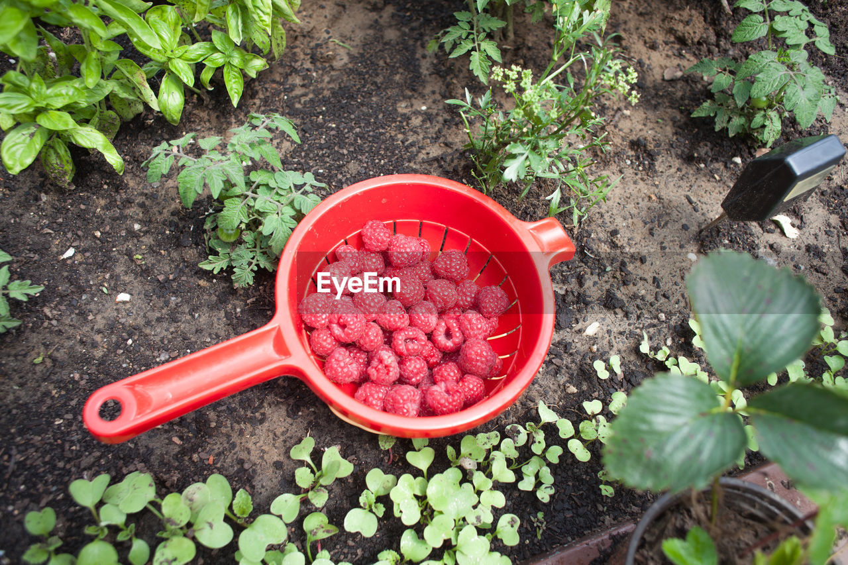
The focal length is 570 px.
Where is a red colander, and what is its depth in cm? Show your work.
Pixel: (296, 280)
Edges: (82, 416), (567, 236)
Apparent size = √((567 - 82)² + (416 - 236)²) = 517 px
Real size ≈ 32.5 cm
Depth = focal length · real size / apparent size = 570 · 32.5 / 517 = 35.8 cm
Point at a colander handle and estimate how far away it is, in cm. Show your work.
Pixel: (189, 383)
Edges: (85, 425), (297, 350)
Apparent size = √((297 - 85)² + (425 - 350)²) = 225 px
Real size ≈ 11.8 cm
Depth = focal length · real size / apparent size = 570 · 11.8 / 225 = 29.9 cm
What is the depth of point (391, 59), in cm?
50.9
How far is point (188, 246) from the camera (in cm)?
41.5
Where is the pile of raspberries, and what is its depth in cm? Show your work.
Pixel: (406, 326)
Edges: (324, 271), (489, 377)
Apparent size = √((489 - 324)² + (377 - 271)²) = 196 px
Real size ≈ 12.9 cm
Depth = focal length · real size / apparent size = 570 · 12.9 / 196 = 37.5 cm
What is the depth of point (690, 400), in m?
0.23
